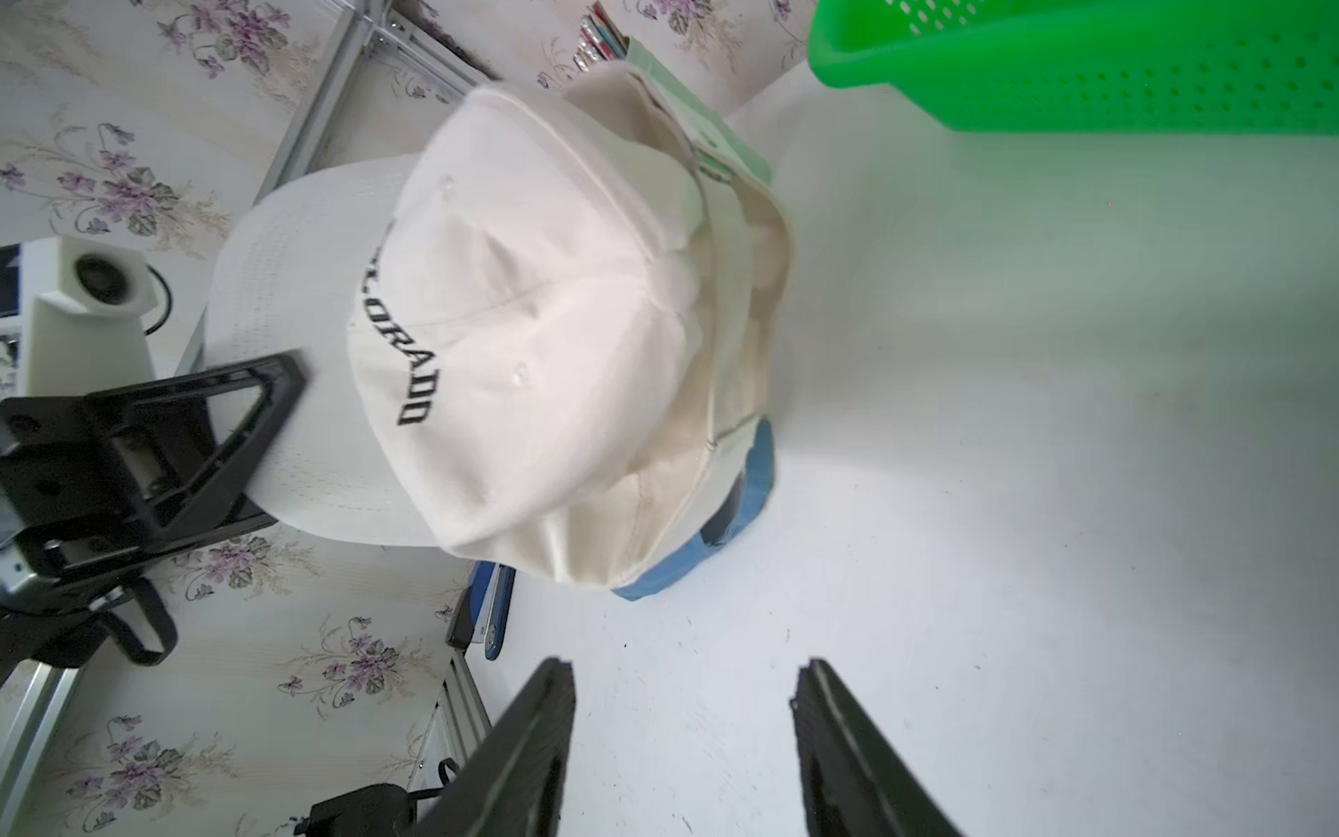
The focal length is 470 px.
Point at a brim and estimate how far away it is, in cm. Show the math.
Location: (300, 248)
Opposite edges: (307, 176), (324, 536)
Size in pixels = √((324 − 307)² + (536 − 176)²) = 360 px
Actual size ≈ 16.2 cm
Distance from the camera = focal length × actual size / size in pixels = 470 × 16.2 / 360 = 21.1 cm
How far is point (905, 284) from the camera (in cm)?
28.1
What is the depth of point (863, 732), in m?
0.073
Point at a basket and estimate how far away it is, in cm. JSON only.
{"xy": [1192, 65], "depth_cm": 15.2}
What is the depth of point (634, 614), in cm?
38.7
